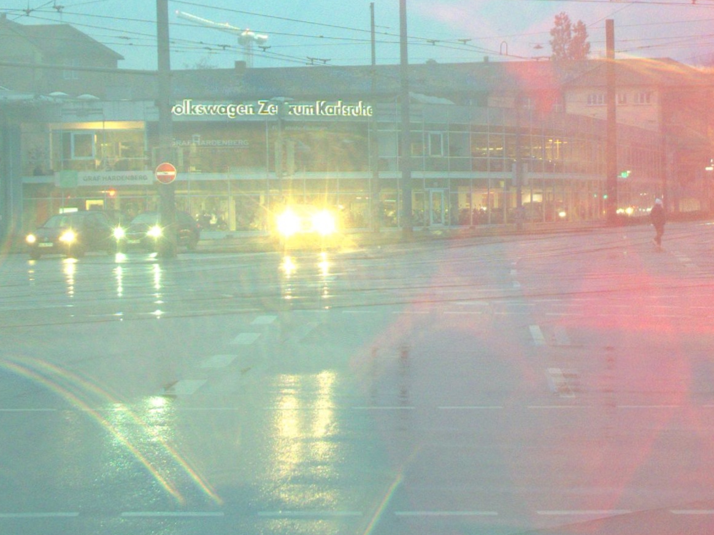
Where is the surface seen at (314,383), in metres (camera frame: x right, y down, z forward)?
(-1.23, 3.33, 60.72)

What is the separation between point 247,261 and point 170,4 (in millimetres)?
7689

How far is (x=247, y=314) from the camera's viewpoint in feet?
199

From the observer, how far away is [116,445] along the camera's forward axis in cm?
6028

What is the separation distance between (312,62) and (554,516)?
5020 centimetres

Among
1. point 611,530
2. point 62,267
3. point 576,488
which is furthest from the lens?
point 62,267

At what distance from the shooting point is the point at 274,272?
199ft

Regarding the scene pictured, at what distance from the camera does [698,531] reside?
10.2 meters

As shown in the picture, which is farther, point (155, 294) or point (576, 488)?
point (155, 294)

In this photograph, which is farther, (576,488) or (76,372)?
(76,372)

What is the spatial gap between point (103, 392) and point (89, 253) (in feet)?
13.1

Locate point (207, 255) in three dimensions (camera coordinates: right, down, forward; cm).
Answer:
(-433, -36, 6069)

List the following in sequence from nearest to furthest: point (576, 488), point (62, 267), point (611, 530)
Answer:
point (611, 530) → point (576, 488) → point (62, 267)

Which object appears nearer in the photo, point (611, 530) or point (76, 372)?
point (611, 530)

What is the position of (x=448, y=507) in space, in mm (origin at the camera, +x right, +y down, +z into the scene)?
(472, 1231, 10851)

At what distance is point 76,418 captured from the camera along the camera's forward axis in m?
60.2

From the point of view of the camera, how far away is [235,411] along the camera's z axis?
6051cm

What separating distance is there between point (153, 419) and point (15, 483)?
48772mm

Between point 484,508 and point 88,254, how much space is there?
4981 centimetres

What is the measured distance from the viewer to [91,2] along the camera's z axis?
197ft

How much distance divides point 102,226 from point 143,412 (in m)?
5.44

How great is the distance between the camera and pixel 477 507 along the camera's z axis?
1083 cm

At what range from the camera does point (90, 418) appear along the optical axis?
60246mm
